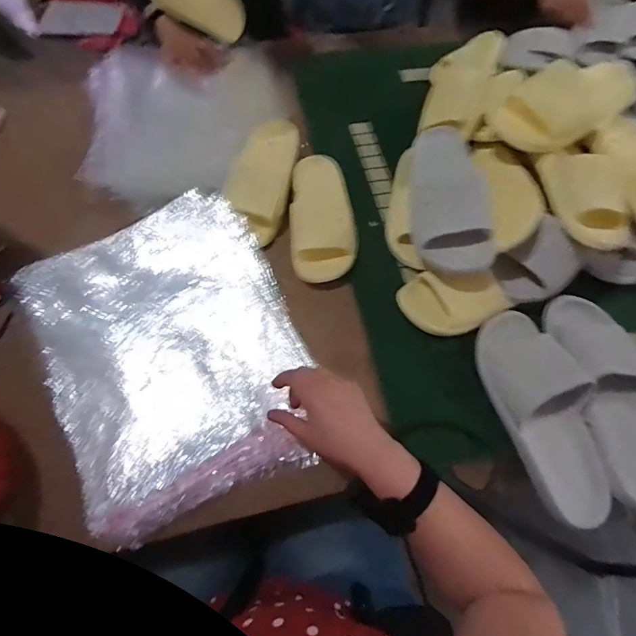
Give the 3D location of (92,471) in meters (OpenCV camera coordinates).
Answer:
(-0.275, 0.187, 0.475)

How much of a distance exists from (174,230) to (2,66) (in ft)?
2.287

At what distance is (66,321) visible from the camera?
0.561 meters

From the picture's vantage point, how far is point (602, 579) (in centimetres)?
109.8

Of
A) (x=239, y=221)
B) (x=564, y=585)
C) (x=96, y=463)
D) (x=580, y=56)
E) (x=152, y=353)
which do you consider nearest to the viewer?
(x=96, y=463)

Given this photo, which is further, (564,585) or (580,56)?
(564,585)

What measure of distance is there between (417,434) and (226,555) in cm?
35.7

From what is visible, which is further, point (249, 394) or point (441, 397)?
point (441, 397)

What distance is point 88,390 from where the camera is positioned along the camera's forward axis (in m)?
0.512

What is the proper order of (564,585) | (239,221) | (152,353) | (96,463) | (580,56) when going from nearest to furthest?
(96,463)
(152,353)
(239,221)
(580,56)
(564,585)

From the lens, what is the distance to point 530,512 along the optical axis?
1171 millimetres

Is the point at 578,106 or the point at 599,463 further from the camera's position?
the point at 578,106

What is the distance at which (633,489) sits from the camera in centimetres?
49.0

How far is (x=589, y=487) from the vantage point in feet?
1.624

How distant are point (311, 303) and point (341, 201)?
24.5 centimetres

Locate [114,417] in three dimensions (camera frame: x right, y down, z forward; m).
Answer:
(-0.264, 0.130, 0.505)

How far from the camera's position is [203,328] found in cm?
57.0

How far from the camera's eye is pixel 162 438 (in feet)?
1.642

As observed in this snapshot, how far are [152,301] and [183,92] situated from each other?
45.6 centimetres

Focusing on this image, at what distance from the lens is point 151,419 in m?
0.510

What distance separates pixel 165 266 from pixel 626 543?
149.0 cm

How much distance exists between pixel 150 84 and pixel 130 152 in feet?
0.551

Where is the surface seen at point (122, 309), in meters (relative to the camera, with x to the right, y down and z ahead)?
(-0.289, -0.013, 0.574)
